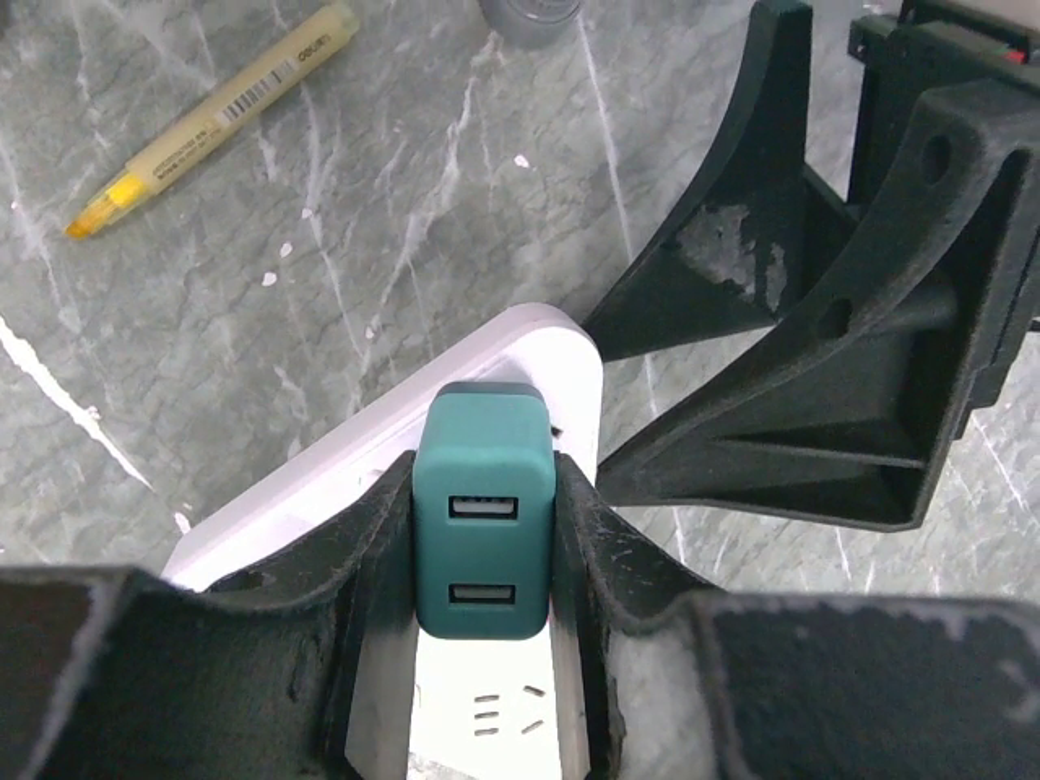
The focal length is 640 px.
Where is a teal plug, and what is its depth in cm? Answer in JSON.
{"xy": [483, 537], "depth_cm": 11.4}
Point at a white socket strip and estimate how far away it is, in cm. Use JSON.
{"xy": [537, 350], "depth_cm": 15.3}
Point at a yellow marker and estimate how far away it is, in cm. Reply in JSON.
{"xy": [220, 111], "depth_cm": 18.3}
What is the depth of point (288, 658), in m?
0.06
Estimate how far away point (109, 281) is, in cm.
18.8
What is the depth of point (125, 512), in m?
0.20
